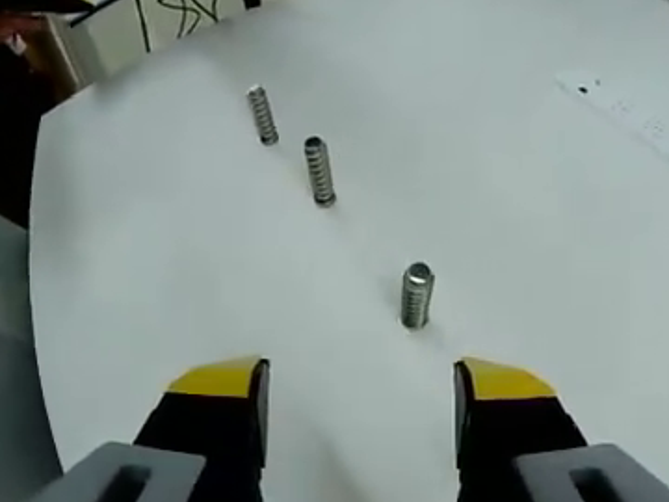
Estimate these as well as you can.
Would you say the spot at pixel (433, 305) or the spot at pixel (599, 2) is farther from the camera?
I think the spot at pixel (599, 2).
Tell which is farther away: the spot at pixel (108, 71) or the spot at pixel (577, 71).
The more distant is the spot at pixel (108, 71).
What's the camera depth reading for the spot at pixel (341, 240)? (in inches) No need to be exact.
The depth is 11 in.
